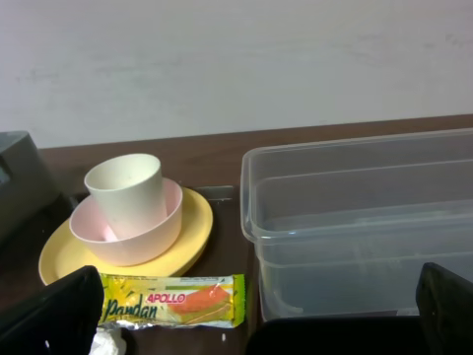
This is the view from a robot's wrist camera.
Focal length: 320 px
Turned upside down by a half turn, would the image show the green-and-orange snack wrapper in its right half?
yes
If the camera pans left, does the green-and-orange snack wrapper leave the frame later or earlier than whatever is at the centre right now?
later
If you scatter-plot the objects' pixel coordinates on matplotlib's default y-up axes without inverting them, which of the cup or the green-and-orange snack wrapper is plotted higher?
the green-and-orange snack wrapper
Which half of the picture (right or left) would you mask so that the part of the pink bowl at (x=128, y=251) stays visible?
right
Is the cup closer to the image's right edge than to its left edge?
no
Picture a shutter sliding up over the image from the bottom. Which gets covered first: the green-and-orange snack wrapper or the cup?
the green-and-orange snack wrapper
